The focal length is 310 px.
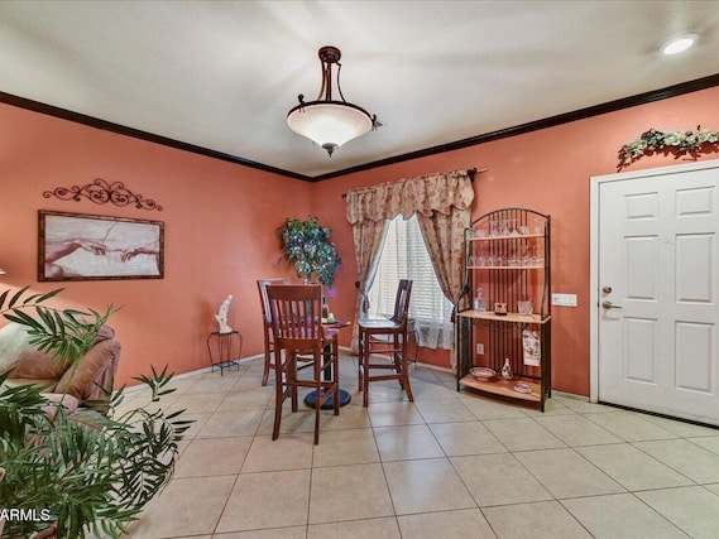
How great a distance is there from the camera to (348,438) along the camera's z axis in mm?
2402

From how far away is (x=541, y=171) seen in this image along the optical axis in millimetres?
3130

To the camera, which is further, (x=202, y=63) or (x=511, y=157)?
(x=511, y=157)

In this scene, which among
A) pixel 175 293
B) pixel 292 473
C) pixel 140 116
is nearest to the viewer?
pixel 292 473

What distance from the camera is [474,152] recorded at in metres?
3.55

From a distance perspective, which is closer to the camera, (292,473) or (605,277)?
(292,473)

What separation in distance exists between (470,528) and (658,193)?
290cm

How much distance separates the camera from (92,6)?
5.76 feet

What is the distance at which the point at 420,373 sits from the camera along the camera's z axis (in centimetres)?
386

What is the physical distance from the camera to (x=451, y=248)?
3.67 metres

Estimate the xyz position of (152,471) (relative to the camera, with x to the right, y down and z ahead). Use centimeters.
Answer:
(-79, 77, 121)

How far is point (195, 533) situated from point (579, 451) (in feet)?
7.99

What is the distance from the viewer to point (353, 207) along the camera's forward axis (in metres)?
4.51

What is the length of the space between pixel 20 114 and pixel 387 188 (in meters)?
3.56

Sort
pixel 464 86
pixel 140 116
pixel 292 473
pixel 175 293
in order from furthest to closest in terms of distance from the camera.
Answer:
pixel 175 293, pixel 140 116, pixel 464 86, pixel 292 473

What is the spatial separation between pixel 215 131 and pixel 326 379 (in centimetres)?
288

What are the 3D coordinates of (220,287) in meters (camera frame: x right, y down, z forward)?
(-1.78, 0.23, 4.06)

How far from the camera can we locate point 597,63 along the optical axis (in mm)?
2234

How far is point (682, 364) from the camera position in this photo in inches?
99.1

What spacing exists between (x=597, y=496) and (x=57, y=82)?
4.64 metres

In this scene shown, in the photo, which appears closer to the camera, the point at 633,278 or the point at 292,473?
the point at 292,473

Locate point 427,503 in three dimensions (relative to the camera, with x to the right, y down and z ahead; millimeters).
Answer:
(382, 1301, 1750)

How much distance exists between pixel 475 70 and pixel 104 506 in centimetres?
306
